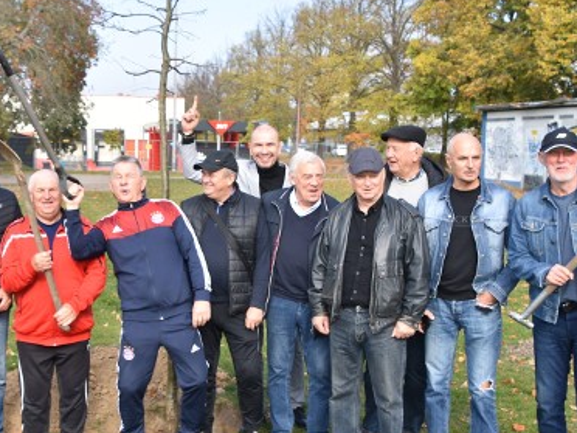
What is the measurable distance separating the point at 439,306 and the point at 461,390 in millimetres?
2507

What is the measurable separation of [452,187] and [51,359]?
9.45ft

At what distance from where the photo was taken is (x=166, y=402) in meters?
5.92

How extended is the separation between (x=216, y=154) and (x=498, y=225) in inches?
75.3

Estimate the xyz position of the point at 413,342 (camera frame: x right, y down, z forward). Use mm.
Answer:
(864, 876, 5437)

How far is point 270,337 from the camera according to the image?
18.2 ft

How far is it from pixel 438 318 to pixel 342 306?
2.04ft

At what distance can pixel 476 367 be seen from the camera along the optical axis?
503 cm

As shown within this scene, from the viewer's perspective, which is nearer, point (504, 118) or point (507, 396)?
point (507, 396)

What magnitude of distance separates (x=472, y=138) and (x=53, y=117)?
33.7m

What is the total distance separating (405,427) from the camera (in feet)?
18.5

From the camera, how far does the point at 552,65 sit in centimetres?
2842

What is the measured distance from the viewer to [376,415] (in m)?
5.76

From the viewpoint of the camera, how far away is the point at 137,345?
200 inches

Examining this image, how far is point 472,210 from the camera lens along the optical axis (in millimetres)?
4979

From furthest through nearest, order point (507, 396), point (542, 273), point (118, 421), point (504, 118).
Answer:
point (504, 118), point (507, 396), point (118, 421), point (542, 273)

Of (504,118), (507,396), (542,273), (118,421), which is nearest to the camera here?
(542,273)

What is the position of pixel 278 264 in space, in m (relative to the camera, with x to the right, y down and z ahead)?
(-0.07, 0.34, 5.45)

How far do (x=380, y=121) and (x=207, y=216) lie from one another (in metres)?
35.6

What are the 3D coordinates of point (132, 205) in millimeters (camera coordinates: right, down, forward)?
(-1056, -74, 5152)

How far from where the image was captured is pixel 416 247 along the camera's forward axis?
16.1 feet

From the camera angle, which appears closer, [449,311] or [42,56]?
[449,311]
